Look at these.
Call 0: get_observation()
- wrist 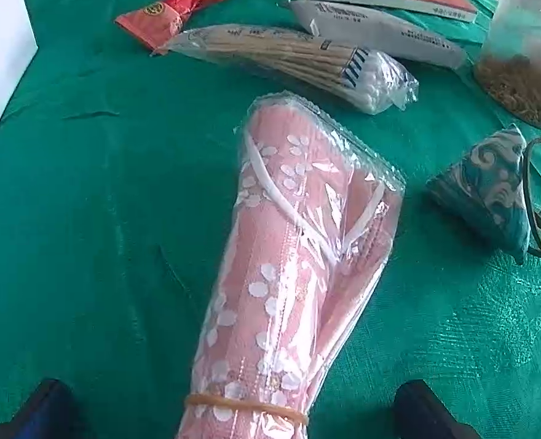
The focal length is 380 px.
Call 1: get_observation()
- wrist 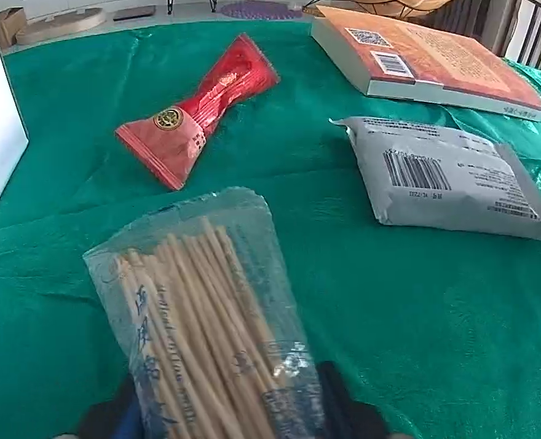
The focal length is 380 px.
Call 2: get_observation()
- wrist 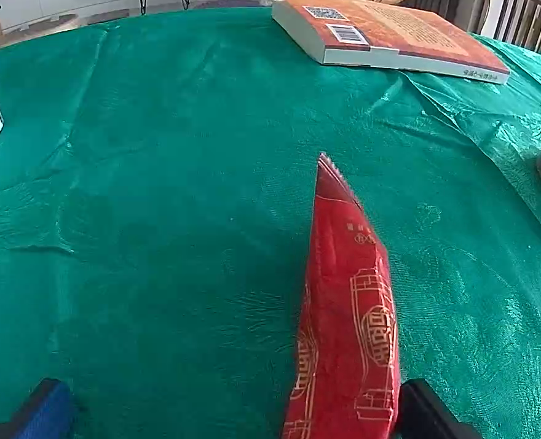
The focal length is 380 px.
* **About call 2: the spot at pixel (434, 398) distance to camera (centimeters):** 9.2
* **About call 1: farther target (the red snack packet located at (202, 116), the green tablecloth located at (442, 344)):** red snack packet
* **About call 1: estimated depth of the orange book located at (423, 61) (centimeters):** 29.0
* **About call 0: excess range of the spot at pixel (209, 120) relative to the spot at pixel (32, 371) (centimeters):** 8.5
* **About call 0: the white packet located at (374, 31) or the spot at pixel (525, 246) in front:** spot at pixel (525, 246)
